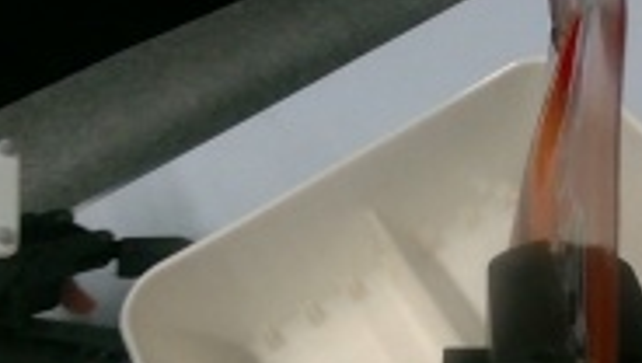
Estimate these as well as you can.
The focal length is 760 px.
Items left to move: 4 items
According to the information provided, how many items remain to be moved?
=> 4 items
From this vantage point, how far off is the tub @ 402,308? Use inches.
=> 15.7 in
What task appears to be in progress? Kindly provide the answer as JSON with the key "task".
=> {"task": "holding a clear and orange-red item over a pale bin, possibly to pick it up or put it down"}
The spot at pixel 409,193 to the tub @ 402,308, how far? Use inches.
=> 2.5 in
How long would a straight line from the spot at pixel 5,218 to the spot at pixel 511,123 be? Use inches.
=> 9.0 in
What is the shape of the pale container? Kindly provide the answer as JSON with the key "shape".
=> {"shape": "rectangular with rounded corners"}
Depth estimate for the spot at pixel 462,298, please. Use inches.
=> 15.6 in
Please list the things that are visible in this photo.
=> A pale bin, a clear item with red and orange parts, dark gripper parts and a light surface beside a grey band are visible.
